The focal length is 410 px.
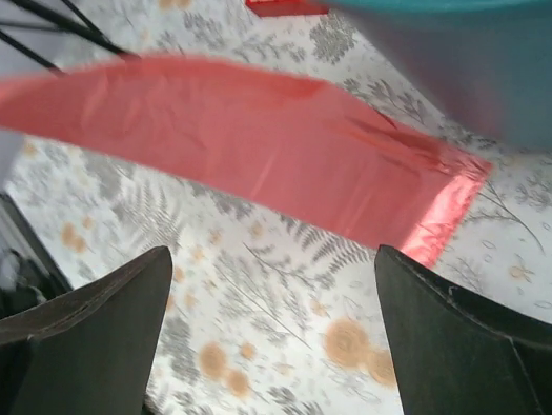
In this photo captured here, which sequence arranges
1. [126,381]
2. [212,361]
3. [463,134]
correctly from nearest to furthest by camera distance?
[126,381] < [463,134] < [212,361]

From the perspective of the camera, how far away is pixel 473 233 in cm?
34.2

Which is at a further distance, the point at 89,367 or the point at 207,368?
the point at 207,368

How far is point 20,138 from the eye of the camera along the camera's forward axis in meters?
0.837

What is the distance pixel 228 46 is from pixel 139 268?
45.7 centimetres

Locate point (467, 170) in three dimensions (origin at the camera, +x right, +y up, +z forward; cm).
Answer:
(15.9, 3.1, 34.2)

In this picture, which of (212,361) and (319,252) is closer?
(319,252)

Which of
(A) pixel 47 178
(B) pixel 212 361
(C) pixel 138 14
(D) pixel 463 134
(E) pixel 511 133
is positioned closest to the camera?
(E) pixel 511 133

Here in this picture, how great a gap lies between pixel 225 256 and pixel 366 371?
0.200m

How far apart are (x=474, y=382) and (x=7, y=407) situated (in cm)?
7.9

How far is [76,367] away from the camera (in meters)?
0.081

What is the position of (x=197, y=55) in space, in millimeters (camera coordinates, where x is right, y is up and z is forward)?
(-106, 204, 550)

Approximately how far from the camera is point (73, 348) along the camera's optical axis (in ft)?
0.259

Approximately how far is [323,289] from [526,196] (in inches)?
7.74

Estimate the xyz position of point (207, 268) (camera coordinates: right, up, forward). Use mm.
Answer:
(-82, -73, 498)

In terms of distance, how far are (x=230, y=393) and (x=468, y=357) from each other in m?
0.430

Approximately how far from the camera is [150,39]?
61.0 centimetres

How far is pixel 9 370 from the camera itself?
61mm

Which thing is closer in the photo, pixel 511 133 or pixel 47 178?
pixel 511 133

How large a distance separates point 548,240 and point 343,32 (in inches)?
10.91

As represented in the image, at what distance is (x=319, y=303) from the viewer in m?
0.413

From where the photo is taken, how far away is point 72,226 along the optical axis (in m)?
0.671

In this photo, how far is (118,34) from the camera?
65.9 centimetres
